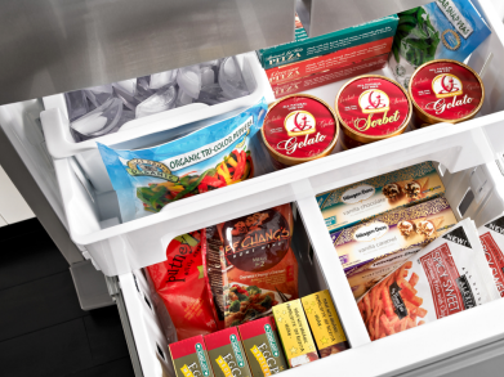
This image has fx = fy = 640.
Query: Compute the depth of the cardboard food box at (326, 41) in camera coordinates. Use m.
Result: around 0.874 meters
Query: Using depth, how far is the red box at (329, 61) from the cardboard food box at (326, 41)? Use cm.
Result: around 4.3 centimeters
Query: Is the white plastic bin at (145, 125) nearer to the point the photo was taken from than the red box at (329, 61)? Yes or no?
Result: yes
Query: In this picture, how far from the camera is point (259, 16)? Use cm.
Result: around 62.7 centimeters
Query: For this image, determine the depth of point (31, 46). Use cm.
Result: around 59.0 centimeters
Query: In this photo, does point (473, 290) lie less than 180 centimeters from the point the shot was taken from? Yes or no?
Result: yes
